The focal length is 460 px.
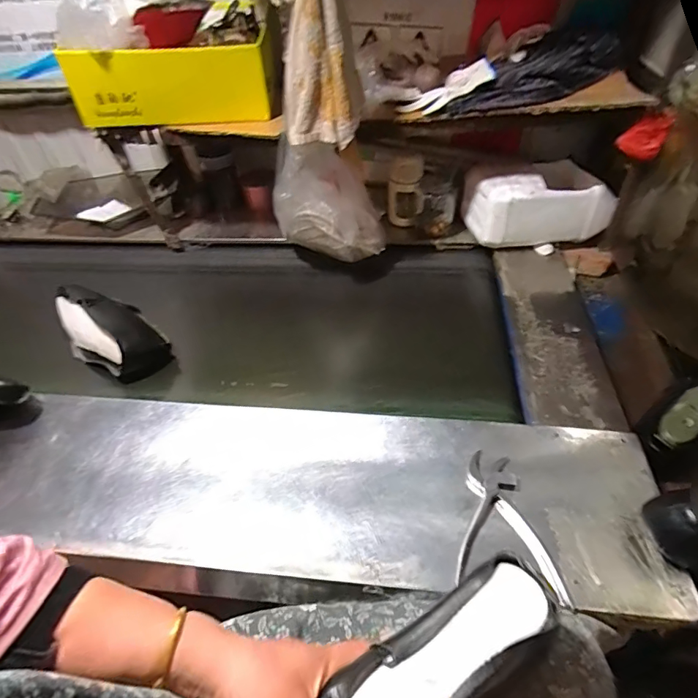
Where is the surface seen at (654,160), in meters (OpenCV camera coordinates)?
(0.516, -0.318, 0.777)

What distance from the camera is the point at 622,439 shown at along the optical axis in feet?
1.989

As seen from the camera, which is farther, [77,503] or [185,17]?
[185,17]

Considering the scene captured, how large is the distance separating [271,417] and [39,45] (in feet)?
3.311

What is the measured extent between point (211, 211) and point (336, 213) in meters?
0.451

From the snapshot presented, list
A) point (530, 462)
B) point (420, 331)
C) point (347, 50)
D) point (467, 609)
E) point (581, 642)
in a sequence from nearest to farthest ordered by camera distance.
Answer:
point (467, 609)
point (581, 642)
point (530, 462)
point (347, 50)
point (420, 331)

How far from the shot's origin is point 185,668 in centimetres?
32.4

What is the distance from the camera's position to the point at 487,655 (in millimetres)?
336

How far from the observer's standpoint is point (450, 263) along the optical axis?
0.973 m

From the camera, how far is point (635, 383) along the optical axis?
0.737 m

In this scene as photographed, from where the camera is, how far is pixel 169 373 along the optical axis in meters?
0.812

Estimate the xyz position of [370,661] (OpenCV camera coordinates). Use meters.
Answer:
(0.016, 0.233, 0.343)

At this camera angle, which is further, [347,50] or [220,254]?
[220,254]

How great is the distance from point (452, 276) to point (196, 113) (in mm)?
589

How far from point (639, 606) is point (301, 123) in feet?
2.478

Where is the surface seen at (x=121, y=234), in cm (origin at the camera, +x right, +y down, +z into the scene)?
(-54.9, -27.7, 111.0)

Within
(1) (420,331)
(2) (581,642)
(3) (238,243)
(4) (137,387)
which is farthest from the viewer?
(3) (238,243)

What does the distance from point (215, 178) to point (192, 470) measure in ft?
2.438

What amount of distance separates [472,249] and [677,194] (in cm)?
37.2

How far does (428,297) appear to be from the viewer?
2.947ft

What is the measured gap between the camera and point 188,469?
611 mm

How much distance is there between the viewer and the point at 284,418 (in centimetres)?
65.6
